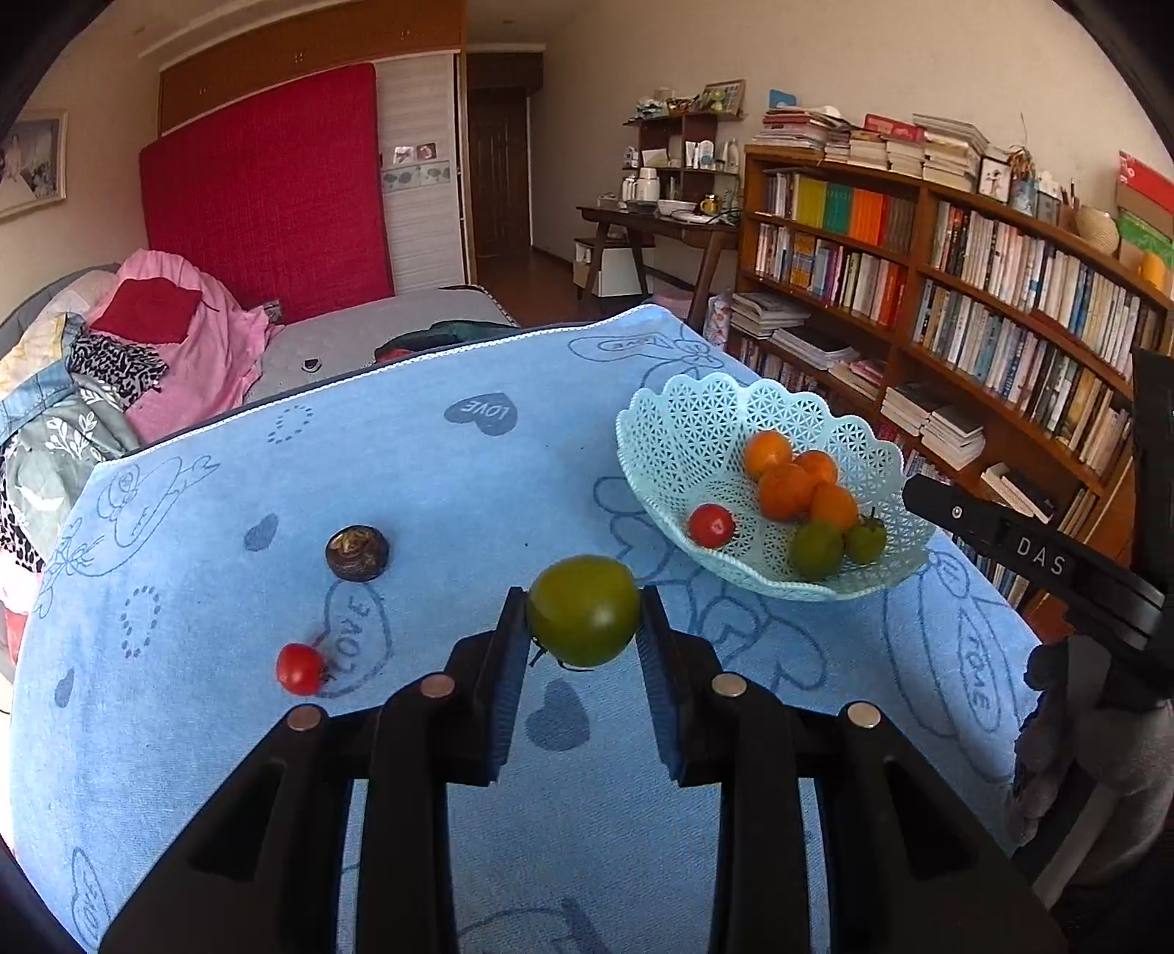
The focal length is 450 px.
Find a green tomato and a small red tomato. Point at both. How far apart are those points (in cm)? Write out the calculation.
Green tomato: pixel (585, 601), depth ≈ 10.6 cm
Small red tomato: pixel (711, 525), depth ≈ 25.8 cm
Gap across the image ≈ 7.5 cm
Depth gap = 25.8 − 10.6 = 15.2 cm
Straight-line distance = √(gap across the image² + depth gap²) = √(7.5² + 15.2²) = 16.9 cm
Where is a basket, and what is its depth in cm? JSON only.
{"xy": [682, 439], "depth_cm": 32.9}
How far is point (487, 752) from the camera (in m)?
0.067
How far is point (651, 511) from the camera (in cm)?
21.3
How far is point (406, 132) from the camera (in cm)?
228.1
